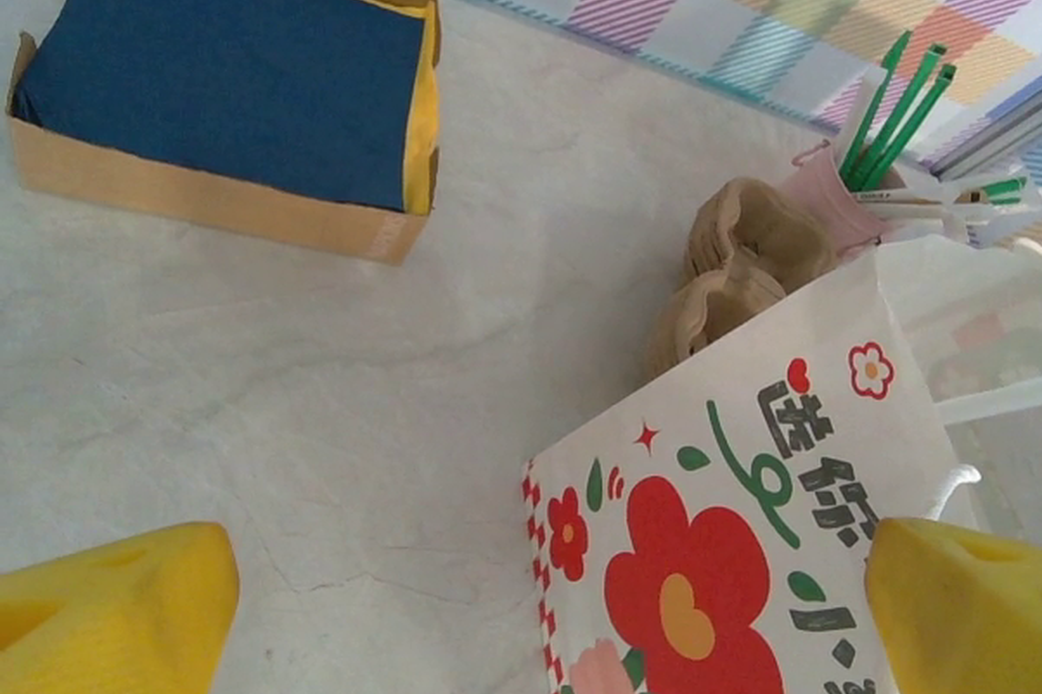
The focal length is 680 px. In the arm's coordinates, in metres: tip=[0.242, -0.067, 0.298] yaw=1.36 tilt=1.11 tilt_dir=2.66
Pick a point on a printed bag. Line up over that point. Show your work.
Printed bag: at (727, 575)
Going straight down, the gripper lands at: (246, 685)
Gap right in the picture ≈ 0.143 m
Gap up in the picture ≈ 0.032 m
Picture right, in the arm's axes = (cos(yaw), sin(yaw)) = (cos(1.36), sin(1.36)) = (0.209, 0.978)
Picture up, in the arm's axes = (-sin(yaw), cos(yaw)) = (-0.978, 0.209)
Move = gap right × picture right + gap up × picture up = 0.143 × (0.209, 0.978) + 0.032 × (-0.978, 0.209) = (-0.001, 0.147) m
Goal = tip + move = (0.242, -0.067) + (-0.001, 0.147) = (0.241, 0.080) m
Length of the move = √((-0.001)² + 0.147²) = 0.147 m
Lined up before the move (within 0.02 m)? 0.147 ≥ 0.02, so no
